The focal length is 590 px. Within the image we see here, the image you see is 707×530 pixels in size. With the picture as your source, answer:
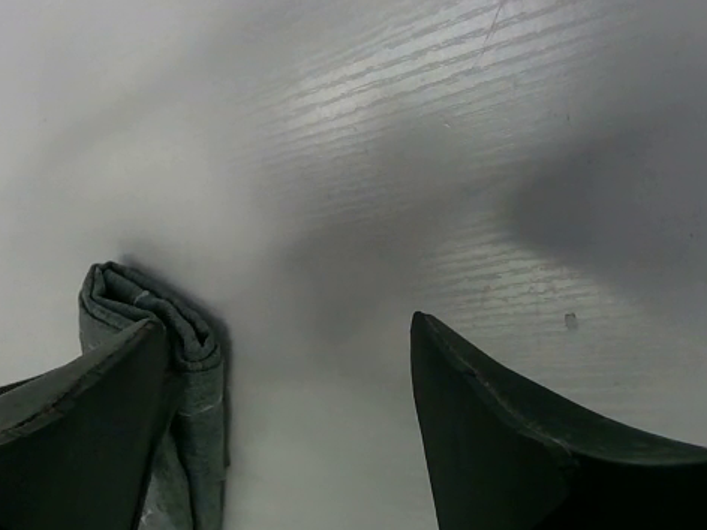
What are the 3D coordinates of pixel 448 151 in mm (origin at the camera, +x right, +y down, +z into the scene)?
(26, -31, 166)

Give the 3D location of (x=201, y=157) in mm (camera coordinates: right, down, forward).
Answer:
(-57, -40, 217)

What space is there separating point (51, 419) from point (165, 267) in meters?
0.18

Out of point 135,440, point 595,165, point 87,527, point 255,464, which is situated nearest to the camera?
point 87,527

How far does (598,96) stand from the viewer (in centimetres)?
14.2

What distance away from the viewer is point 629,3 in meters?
0.13

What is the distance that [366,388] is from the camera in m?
0.22

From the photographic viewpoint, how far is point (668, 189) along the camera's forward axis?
0.14 m

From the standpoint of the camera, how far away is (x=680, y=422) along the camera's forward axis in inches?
6.42

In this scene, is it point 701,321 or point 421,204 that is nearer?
point 701,321

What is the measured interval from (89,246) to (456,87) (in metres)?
0.20

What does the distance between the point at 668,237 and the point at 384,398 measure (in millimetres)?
109

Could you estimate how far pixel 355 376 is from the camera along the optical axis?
0.720 feet

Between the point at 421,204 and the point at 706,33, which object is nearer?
the point at 706,33

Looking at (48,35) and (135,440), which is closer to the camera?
(135,440)

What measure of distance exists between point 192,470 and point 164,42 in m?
0.18

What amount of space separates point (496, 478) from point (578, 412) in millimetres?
16

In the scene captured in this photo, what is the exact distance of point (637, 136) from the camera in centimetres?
14.1

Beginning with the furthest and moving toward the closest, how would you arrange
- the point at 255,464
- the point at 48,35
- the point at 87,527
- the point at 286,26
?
the point at 255,464 > the point at 48,35 > the point at 286,26 > the point at 87,527

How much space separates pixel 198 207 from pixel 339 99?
81 millimetres

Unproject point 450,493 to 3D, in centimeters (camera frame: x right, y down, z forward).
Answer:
(1.8, 4.3, 11.3)

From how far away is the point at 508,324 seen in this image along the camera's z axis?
17.8 cm

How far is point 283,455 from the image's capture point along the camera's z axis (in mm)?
262
